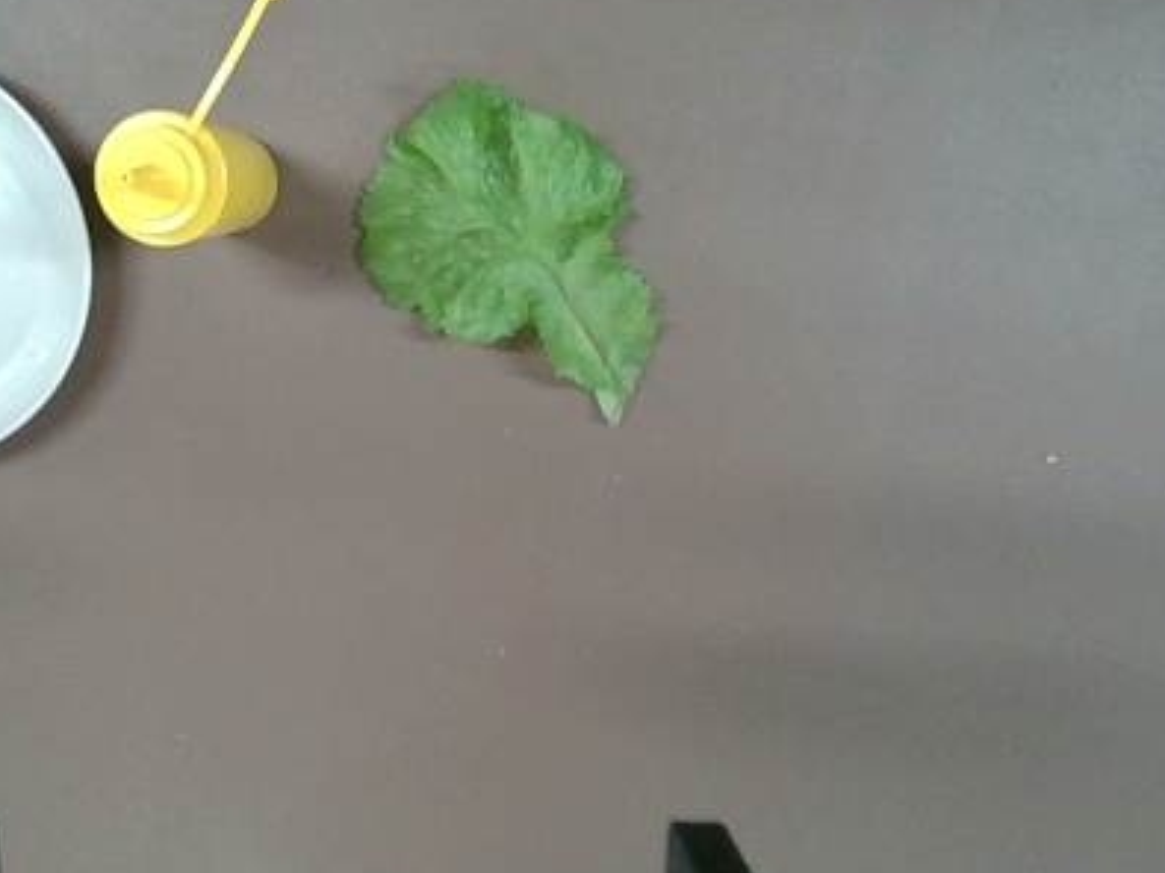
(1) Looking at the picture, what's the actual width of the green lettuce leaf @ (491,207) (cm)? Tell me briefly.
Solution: Side to side, the width of the green lettuce leaf @ (491,207) is about 14.2 cm.
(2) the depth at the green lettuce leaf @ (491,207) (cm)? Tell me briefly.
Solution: The estimated depth of the green lettuce leaf @ (491,207) from the camera is 52.3 cm.
